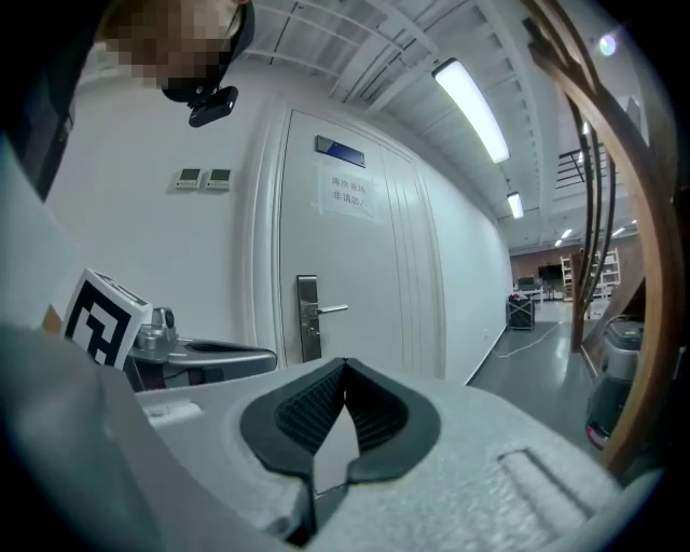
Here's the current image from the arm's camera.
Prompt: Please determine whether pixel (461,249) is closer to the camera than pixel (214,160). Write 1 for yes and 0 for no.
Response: 0

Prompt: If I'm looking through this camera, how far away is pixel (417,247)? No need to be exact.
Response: approx. 892 mm

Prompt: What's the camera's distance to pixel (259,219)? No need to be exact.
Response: approx. 475 mm

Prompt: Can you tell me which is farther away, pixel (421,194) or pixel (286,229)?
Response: pixel (421,194)

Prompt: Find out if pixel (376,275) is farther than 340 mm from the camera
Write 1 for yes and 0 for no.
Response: 1

